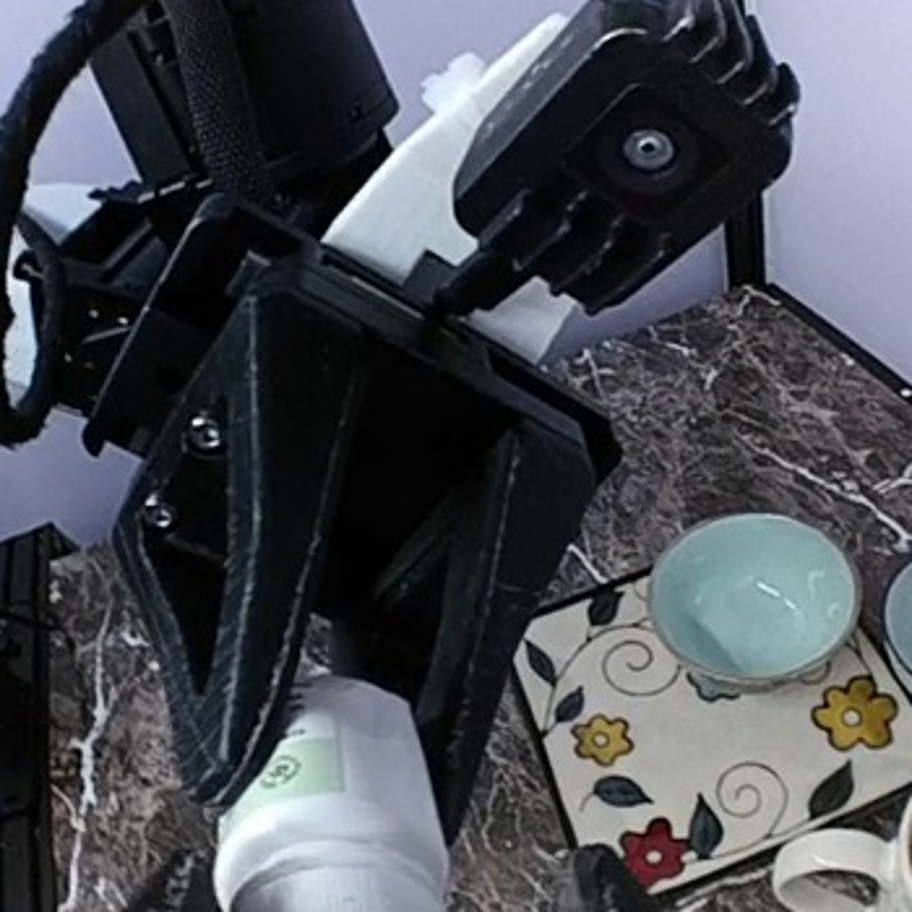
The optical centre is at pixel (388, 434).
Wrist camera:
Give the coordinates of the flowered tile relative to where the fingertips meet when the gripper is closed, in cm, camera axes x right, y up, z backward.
(15.9, -13.4, -35.8)

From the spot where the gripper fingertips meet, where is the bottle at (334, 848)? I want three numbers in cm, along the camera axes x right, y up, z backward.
(-0.6, 0.7, 0.3)

